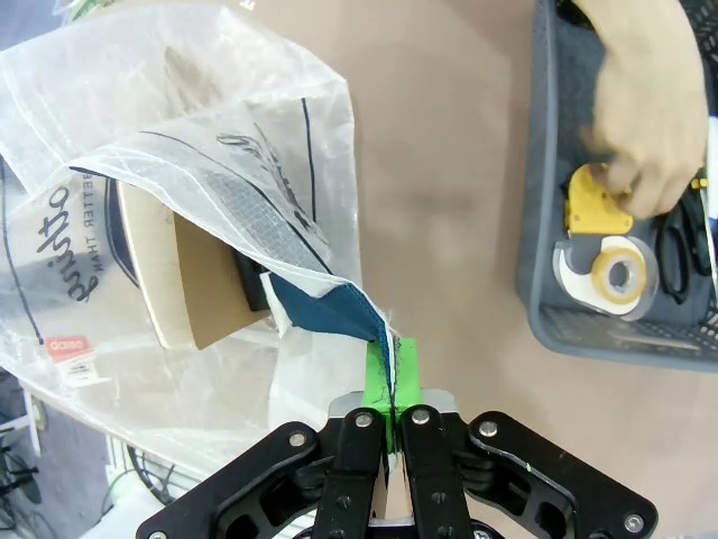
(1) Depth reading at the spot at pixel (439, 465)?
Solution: Somewhere near 85 mm.
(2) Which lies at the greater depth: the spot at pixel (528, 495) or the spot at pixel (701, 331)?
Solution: It's the spot at pixel (701, 331).
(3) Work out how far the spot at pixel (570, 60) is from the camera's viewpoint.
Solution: 315 mm, roughly.
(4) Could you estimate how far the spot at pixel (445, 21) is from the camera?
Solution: Its depth is about 341 mm.
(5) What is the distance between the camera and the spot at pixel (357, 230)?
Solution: I'd say 360 mm.
